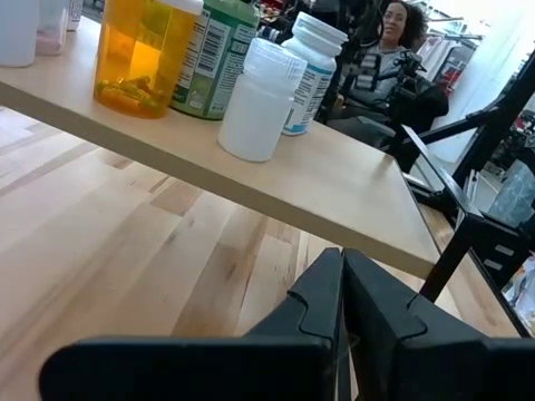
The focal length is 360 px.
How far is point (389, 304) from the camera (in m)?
0.07
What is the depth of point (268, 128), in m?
0.21
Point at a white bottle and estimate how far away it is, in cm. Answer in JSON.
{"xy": [315, 42], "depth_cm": 25.8}
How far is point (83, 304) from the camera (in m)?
0.26
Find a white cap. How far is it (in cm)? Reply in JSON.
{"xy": [275, 67], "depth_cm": 19.1}
